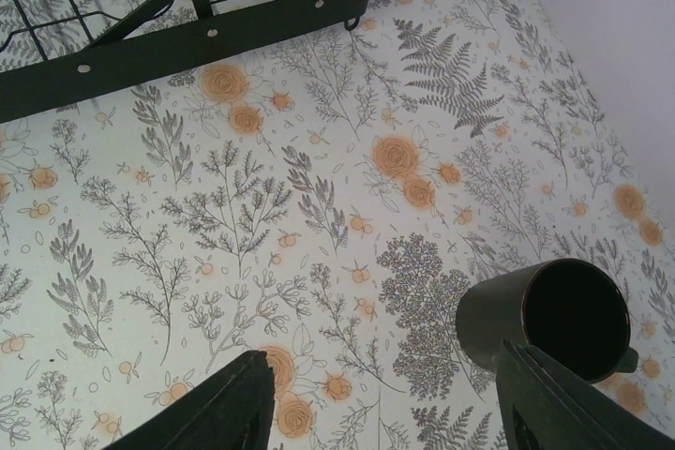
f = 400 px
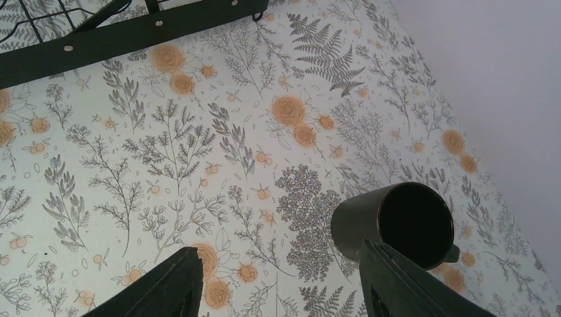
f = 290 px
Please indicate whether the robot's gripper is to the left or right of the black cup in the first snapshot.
left
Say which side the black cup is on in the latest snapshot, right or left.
right
